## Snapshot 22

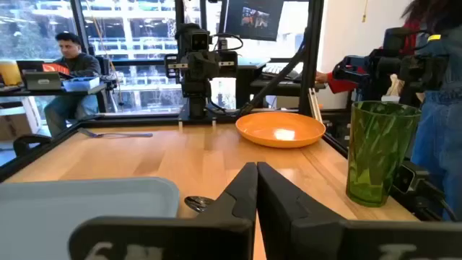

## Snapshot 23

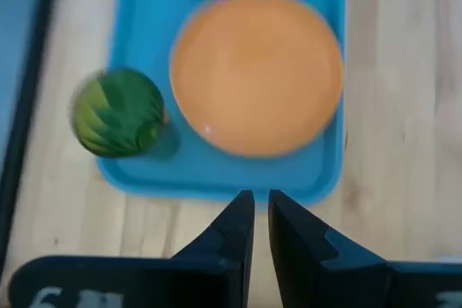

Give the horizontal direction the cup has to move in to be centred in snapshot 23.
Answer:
Right.
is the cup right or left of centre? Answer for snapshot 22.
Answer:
Right.
